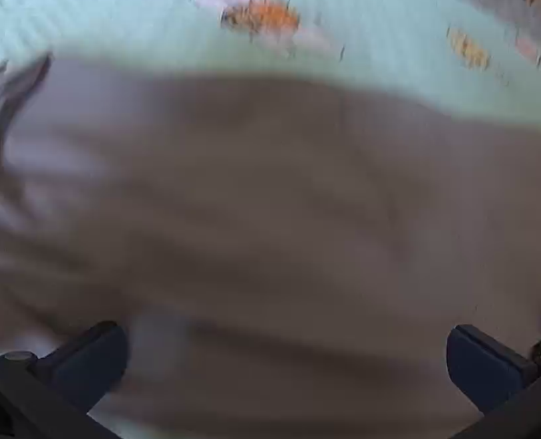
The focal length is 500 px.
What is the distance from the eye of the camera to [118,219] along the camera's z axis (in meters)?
0.184

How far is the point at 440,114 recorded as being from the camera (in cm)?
37.5

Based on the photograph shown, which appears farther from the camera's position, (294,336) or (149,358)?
(294,336)

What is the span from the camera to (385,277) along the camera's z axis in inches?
9.04

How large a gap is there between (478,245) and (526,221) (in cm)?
7.6

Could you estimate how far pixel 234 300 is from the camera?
186 mm

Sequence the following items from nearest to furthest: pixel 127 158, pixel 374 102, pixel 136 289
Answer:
pixel 136 289 < pixel 127 158 < pixel 374 102

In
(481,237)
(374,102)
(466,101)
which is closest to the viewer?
(481,237)

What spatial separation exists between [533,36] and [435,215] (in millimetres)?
927

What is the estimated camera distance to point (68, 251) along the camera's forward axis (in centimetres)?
16.6

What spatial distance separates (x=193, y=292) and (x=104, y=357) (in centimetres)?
6.5

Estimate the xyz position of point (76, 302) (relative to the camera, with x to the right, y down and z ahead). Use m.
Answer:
(-0.065, 0.028, 0.156)

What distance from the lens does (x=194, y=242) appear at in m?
0.195

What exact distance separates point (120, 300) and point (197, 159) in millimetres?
86

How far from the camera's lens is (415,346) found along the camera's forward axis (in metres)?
0.206

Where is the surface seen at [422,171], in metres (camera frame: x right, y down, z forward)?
(0.097, -0.031, 0.307)

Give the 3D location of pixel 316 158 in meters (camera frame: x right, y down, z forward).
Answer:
(0.025, -0.033, 0.268)

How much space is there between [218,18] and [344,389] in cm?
29.9

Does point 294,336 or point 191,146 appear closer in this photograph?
point 294,336

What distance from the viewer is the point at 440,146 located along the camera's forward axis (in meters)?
0.337

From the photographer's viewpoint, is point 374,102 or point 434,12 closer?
point 374,102

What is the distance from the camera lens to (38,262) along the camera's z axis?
0.519ft

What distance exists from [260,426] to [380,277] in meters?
0.099
